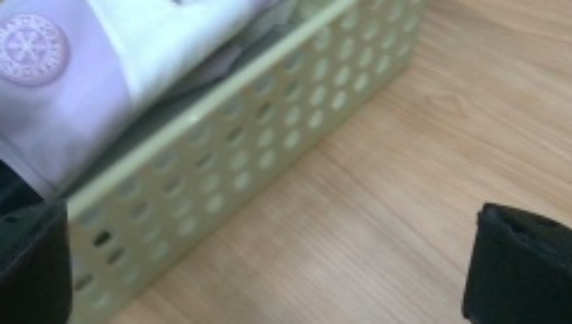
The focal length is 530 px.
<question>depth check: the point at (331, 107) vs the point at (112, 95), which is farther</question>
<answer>The point at (331, 107)</answer>
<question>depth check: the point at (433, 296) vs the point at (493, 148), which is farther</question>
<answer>The point at (493, 148)</answer>
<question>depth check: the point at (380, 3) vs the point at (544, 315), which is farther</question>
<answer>The point at (380, 3)</answer>
